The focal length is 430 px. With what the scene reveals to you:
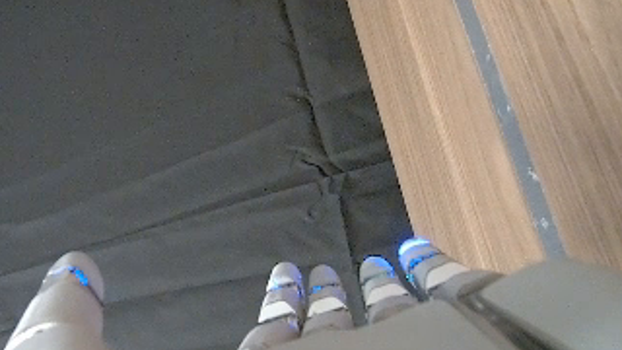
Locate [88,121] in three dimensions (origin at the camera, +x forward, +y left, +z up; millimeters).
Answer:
(736, 410, 94)

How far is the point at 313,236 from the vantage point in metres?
0.618

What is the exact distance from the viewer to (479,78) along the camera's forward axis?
0.289 m

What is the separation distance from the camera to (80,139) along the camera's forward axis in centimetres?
72.8

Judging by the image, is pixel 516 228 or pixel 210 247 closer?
pixel 516 228

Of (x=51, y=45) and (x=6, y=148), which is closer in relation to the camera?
(x=6, y=148)

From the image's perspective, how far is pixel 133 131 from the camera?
28.10 inches

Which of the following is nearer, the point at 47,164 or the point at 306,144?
the point at 306,144

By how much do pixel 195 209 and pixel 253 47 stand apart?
0.257 meters

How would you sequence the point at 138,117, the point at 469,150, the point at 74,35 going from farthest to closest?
the point at 74,35 → the point at 138,117 → the point at 469,150

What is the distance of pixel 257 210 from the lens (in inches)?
25.23

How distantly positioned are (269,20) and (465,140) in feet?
1.565

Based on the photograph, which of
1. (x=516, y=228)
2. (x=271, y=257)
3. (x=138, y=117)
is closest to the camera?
(x=516, y=228)

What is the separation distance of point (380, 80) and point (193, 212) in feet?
1.067

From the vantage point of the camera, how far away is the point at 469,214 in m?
0.344

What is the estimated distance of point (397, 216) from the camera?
0.606m

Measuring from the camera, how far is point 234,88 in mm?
700

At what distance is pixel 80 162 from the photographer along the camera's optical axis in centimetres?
71.3

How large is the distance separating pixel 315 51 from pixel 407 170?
282 mm

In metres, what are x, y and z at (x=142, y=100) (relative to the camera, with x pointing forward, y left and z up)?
(0.728, 0.297, 0.123)

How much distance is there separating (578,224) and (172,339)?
546 mm

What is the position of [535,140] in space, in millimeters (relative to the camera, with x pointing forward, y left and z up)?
(244, -103, 13)
